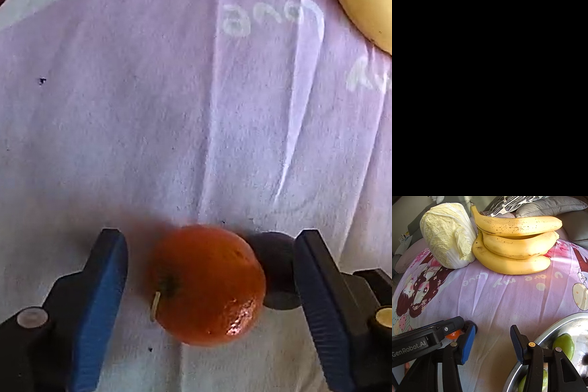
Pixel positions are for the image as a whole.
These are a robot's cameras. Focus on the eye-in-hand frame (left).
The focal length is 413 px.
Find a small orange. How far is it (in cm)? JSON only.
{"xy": [209, 286], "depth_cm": 10.7}
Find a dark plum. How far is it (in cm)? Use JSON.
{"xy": [274, 265], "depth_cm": 12.7}
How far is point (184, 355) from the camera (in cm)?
12.5
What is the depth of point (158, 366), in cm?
12.0
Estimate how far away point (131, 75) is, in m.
0.14
